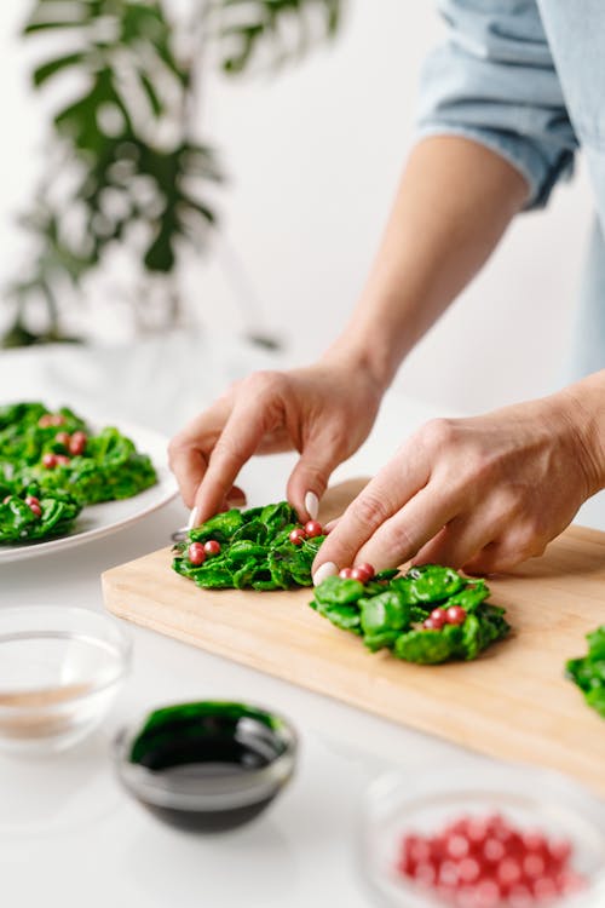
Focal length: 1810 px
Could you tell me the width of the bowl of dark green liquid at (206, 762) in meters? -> 0.068 metres
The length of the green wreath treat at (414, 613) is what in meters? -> 0.088 metres
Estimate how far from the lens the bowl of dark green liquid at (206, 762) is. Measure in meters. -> 0.688 metres
